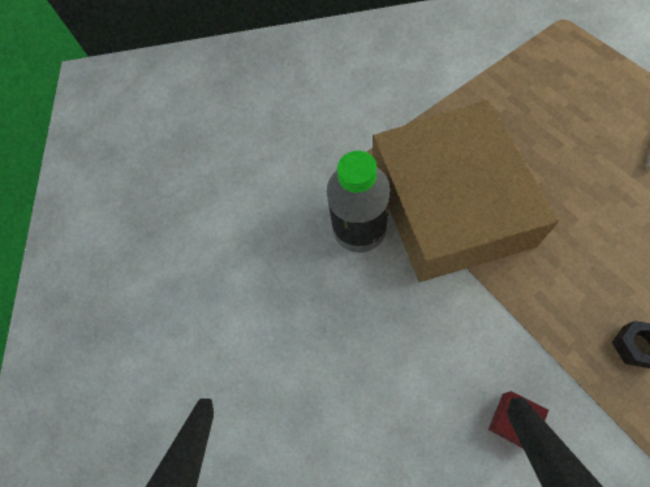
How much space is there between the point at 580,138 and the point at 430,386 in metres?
0.29

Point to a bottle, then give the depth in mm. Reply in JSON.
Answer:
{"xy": [358, 202], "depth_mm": 352}

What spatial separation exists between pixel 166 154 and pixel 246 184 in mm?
108

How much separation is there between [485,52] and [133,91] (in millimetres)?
418

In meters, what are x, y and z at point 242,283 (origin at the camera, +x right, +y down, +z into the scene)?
(-0.080, 0.039, 0.424)

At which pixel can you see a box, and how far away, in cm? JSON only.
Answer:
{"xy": [460, 192], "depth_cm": 38.2}

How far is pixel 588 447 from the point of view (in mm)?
343

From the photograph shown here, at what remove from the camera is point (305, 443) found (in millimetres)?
361

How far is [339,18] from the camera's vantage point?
55.6 centimetres

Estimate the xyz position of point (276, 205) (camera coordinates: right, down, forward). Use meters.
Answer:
(-0.050, -0.039, 0.456)

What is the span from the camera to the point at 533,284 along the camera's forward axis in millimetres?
398

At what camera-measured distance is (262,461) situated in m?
0.36

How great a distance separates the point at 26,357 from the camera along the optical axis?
41.3cm

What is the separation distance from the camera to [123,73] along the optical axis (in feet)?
1.82

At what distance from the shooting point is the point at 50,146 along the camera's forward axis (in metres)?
0.52

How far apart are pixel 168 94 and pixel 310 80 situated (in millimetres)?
174
